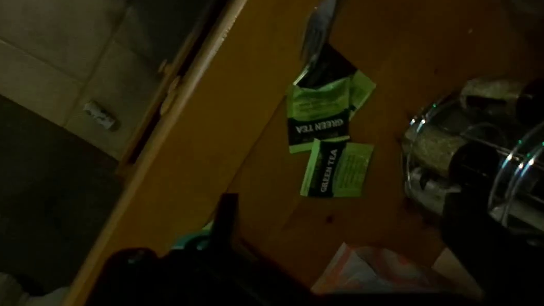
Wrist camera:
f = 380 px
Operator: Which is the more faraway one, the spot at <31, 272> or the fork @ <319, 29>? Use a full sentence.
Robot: In this photo, of the spot at <31, 272> and the fork @ <319, 29>, the more distant one is the spot at <31, 272>.
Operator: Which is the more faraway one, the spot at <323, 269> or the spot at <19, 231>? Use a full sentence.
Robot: In this photo, of the spot at <323, 269> and the spot at <19, 231>, the more distant one is the spot at <19, 231>.
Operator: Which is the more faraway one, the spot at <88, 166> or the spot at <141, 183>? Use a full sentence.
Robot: In this photo, of the spot at <88, 166> and the spot at <141, 183>, the more distant one is the spot at <88, 166>.
